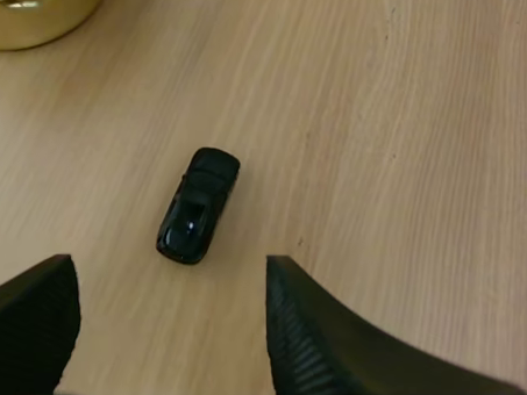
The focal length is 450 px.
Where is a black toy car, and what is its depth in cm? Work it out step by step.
Position in the image: (199, 205)
Opposite edges: (174, 261), (221, 150)
Span in pixels = √((221 − 174)² + (261 − 150)²) = 121 px
Actual span ≈ 6.7 cm
Depth = focal length × actual span ÷ span in pixels = 450 × 6.7 ÷ 121 = 24.9 cm
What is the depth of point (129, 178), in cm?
26.7
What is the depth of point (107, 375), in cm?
22.6
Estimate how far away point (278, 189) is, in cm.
26.3
